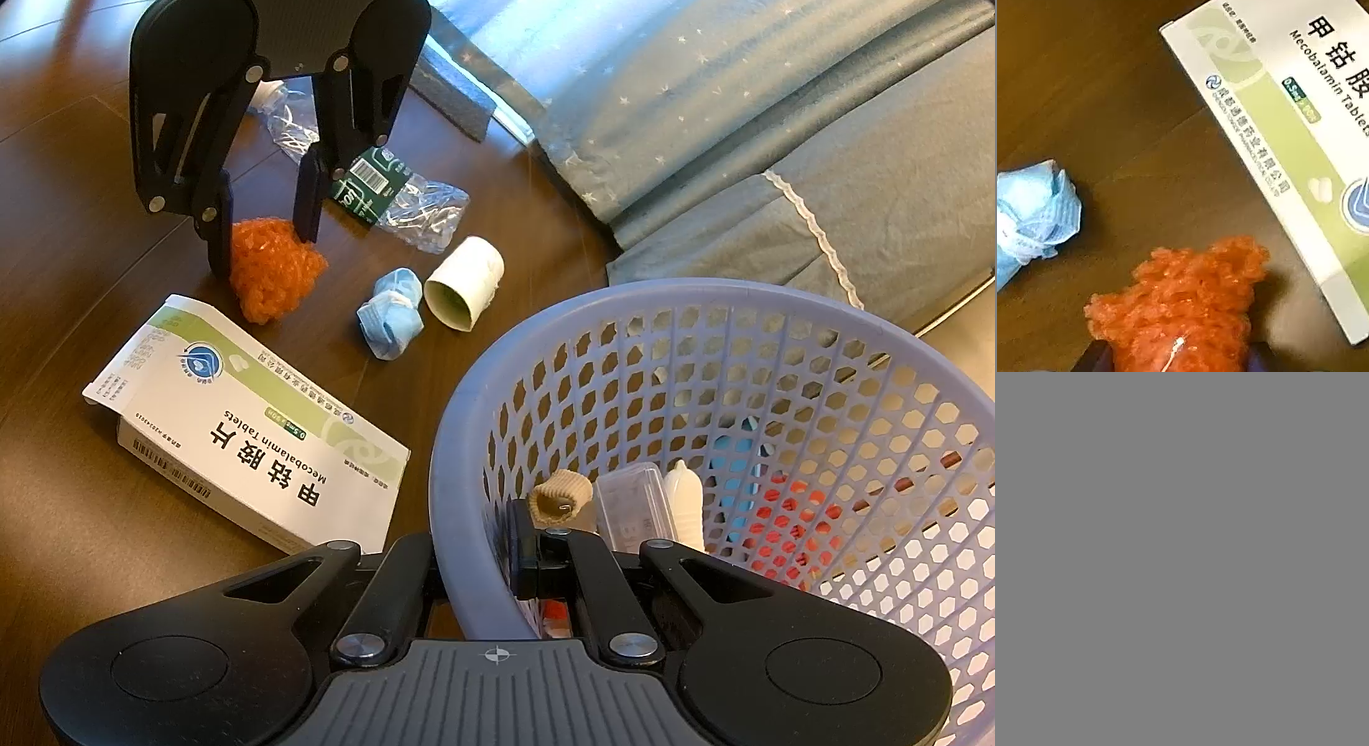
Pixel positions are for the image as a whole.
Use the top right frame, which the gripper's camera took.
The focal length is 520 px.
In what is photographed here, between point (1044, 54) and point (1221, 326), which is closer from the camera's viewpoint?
point (1221, 326)

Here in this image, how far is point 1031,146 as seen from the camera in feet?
0.85

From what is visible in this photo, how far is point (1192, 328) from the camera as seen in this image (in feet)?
0.49

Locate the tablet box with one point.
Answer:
[1335, 140]

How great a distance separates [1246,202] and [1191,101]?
0.06 metres

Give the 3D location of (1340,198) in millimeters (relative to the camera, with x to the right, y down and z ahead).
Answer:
(56, 4, 182)

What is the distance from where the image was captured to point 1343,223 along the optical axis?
0.18 meters

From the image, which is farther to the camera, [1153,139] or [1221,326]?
[1153,139]

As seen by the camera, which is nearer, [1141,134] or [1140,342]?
[1140,342]

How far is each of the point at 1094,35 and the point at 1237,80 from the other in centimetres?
9.7

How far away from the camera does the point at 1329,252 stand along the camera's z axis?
7.03 inches

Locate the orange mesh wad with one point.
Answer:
[1178,334]

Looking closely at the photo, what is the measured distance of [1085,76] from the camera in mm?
262

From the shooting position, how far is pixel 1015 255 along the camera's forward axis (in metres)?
0.22

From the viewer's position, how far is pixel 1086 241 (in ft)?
0.76

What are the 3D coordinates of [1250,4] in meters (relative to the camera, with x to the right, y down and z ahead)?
(0.029, -0.079, 0.220)

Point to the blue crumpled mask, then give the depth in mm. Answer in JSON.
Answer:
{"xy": [1018, 227], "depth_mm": 214}

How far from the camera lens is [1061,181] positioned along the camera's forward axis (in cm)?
21.9

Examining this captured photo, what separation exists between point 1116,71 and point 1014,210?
0.09 metres

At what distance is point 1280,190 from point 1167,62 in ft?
0.30
